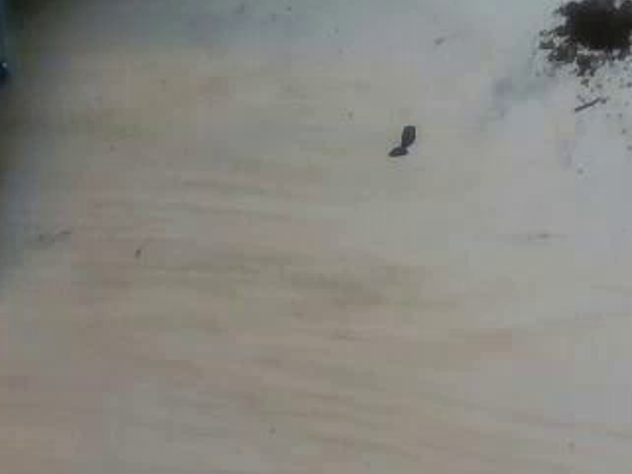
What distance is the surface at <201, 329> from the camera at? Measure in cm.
Approx. 34.1 centimeters.

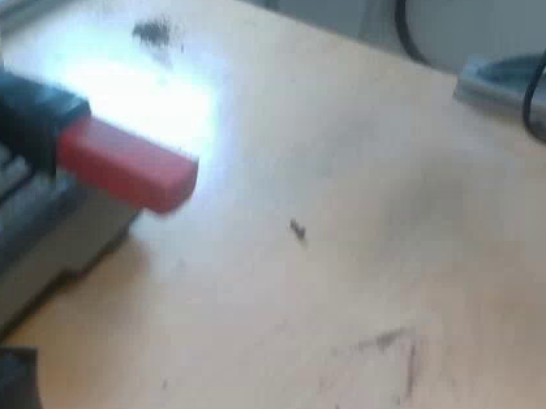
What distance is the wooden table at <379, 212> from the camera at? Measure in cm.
Approx. 51.1 centimeters.

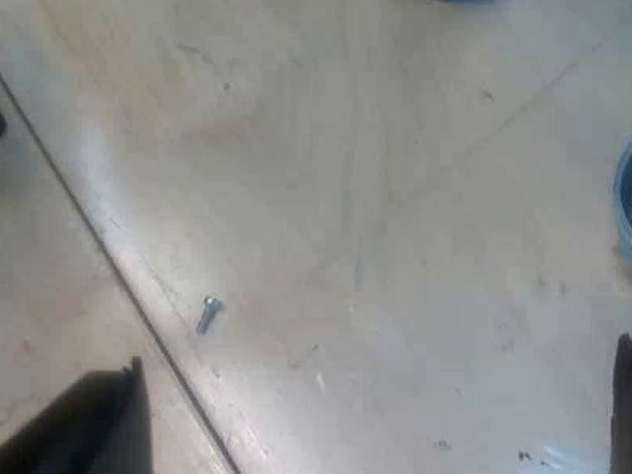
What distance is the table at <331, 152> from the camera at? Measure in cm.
Approx. 36.1 centimeters.

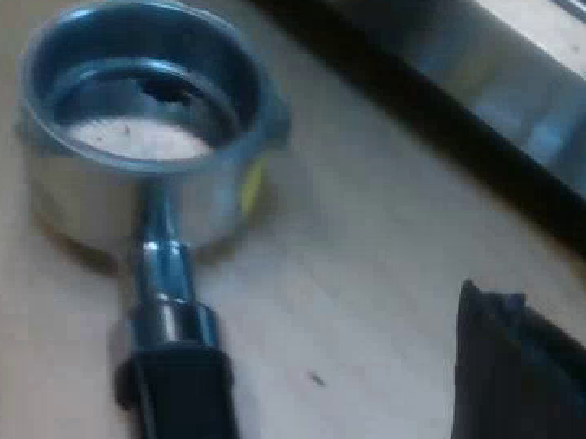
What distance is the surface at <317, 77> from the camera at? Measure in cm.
Approx. 29.6 centimeters.

